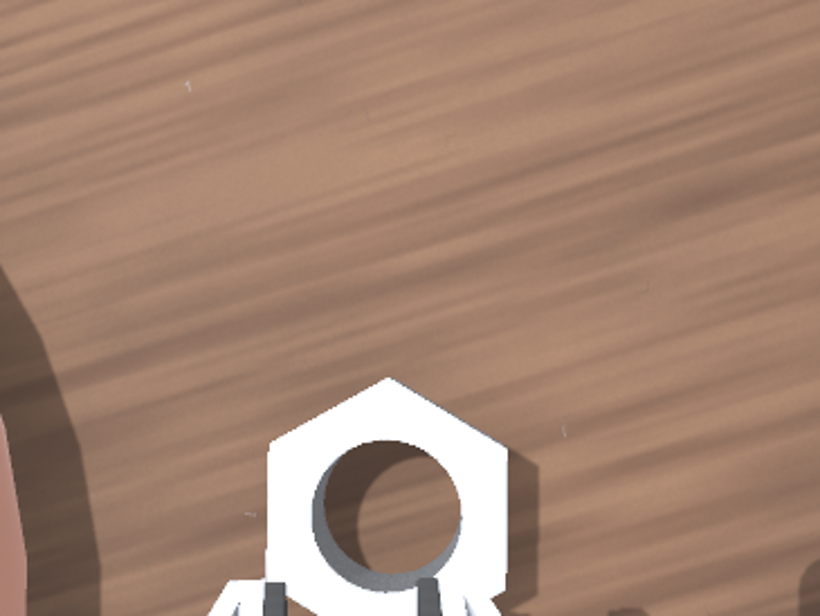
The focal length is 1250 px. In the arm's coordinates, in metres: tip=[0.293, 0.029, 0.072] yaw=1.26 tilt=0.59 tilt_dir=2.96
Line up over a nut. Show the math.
Nut: at (320, 554)
Going straight down, the gripper lands at: (394, 515)
Gap right in the image ≈ -0.011 m
Gap up in the image ≈ -0.005 m
Image right, in the arm's axes = (cos(yaw), sin(yaw)) = (cos(1.26), sin(1.26)) = (0.306, 0.952)
Image up, in the arm's axes = (-sin(yaw), cos(yaw)) = (-0.952, 0.306)
Move = gap right × image right + gap up × image up = -0.011 × (0.306, 0.952) + (-0.005) × (-0.952, 0.306) = (0.001, -0.012) m
New position = tip + move = (0.293, 0.029) + (0.001, -0.012) = (0.294, 0.017) m
Length of the move = √(0.001² + (-0.012)²) = 0.012 m
Lined up to begin with (within 0.02 m)? 0.012 < 0.02, so yes
